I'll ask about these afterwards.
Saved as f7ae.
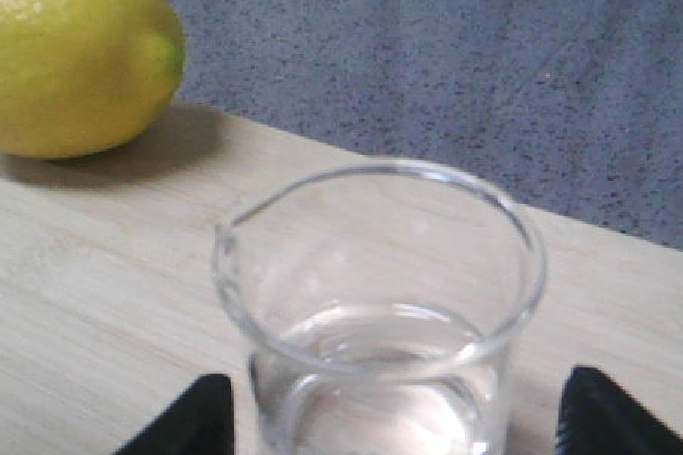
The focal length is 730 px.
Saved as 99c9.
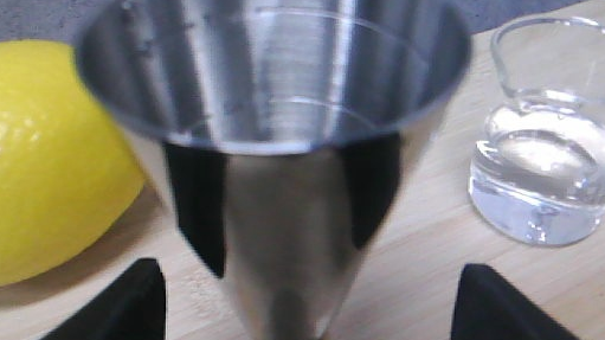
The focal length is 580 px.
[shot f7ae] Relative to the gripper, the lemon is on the left.
